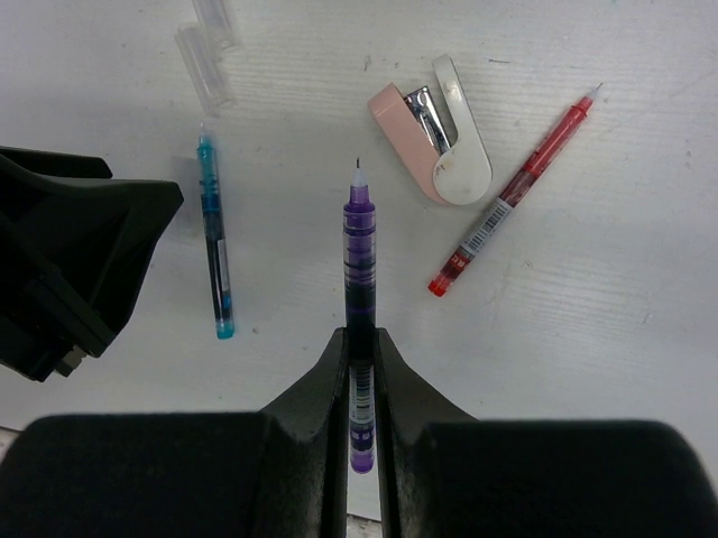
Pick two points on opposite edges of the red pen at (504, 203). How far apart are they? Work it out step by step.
Physical span: about 12.4 cm
Edge pixels: (433, 294), (598, 86)
Apparent span = sqrt((598 - 433)^2 + (294 - 86)^2) = 265 px
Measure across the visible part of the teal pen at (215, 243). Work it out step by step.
Physical span: about 12.0 cm
Edge pixels: (203, 130), (226, 338)
Apparent span = sqrt((226 - 203)^2 + (338 - 130)^2) = 209 px
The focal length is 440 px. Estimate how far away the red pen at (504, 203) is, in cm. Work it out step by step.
Depth = focal length * physical span / apparent span = 440 * 12.4 / 265 = 20.6 cm
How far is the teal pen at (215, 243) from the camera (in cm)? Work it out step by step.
Depth = focal length * physical span / apparent span = 440 * 12.0 / 209 = 25.3 cm
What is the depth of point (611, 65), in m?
0.20
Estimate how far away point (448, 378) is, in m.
0.25
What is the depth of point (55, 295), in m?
0.14
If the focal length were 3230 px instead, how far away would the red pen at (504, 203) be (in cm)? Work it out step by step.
Depth = focal length * physical span / apparent span = 3230 * 12.4 / 265 = 151.1 cm
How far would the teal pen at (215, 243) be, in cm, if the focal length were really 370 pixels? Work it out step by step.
Depth = focal length * physical span / apparent span = 370 * 12.0 / 209 = 21.2 cm
